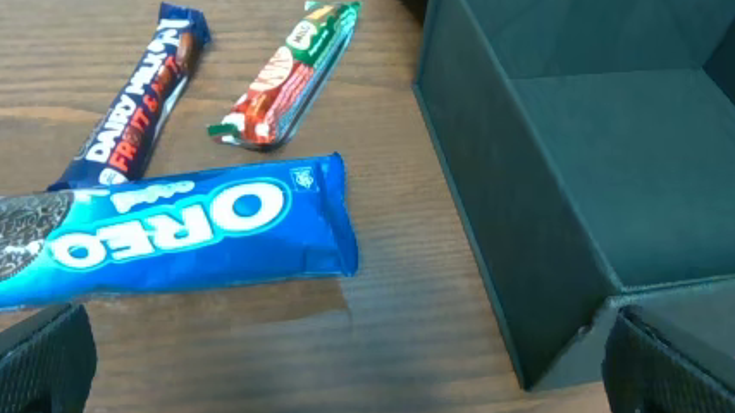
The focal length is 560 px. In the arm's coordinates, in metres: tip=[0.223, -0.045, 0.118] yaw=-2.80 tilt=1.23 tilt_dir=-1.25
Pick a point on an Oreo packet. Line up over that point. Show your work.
Oreo packet: at (243, 224)
Spot straight below the gripper: below the image
Offset right in the image ≈ -0.033 m
Offset up in the image ≈ 0.087 m
Image right, in the arm's axes = (cos(yaw), sin(yaw)) = (cos(-2.80), sin(-2.80)) = (-0.942, -0.335)
Image up, in the arm's axes = (-sin(yaw), cos(yaw)) = (0.335, -0.942)
Move = offset right · image right + offset up · image up = -0.033 · (-0.942, -0.335) + 0.087 · (0.335, -0.942) = (0.060, -0.071) m
Goal = tip + move = (0.223, -0.045) + (0.060, -0.071) = (0.283, -0.116) m
Length of the move = √(0.060² + (-0.071)²) = 0.093 m
Lined up already (within 0.02 m)? 0.093 ≥ 0.02, so no
